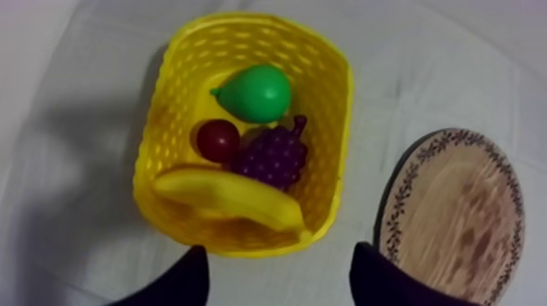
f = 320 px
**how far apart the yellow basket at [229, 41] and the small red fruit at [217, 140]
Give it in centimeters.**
about 10.5 centimeters

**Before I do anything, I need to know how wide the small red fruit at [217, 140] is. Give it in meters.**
about 0.047 meters

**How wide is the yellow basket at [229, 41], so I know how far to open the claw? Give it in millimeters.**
about 179 millimeters

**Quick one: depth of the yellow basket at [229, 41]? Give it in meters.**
about 0.313 meters

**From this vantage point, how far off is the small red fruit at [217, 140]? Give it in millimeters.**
about 331 millimeters

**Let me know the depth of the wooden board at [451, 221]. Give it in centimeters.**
about 41.1 centimeters

